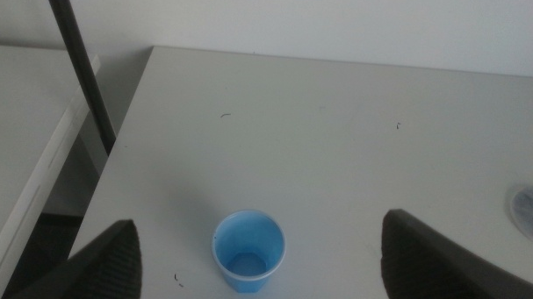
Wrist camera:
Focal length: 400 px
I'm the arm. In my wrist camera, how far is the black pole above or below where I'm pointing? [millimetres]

up 17 mm

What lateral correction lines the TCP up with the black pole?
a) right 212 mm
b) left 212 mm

b) left 212 mm

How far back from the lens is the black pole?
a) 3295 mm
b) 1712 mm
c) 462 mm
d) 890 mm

c) 462 mm

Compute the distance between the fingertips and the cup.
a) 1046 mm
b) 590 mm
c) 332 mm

c) 332 mm

